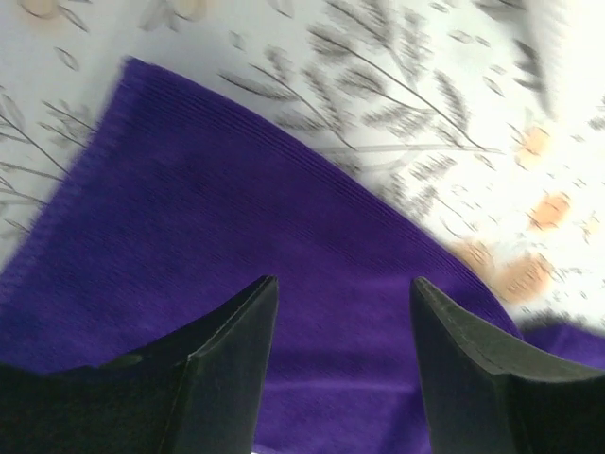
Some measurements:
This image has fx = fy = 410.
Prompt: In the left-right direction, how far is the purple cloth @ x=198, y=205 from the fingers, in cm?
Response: Best guess: 5.1 centimetres left.

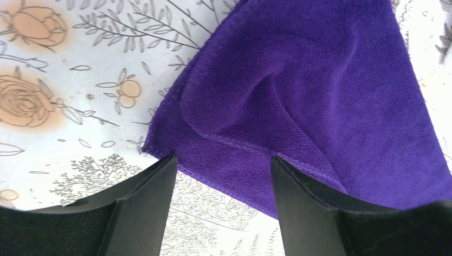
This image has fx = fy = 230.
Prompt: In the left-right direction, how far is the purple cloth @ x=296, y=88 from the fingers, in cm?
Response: Best guess: 4.5 centimetres right.

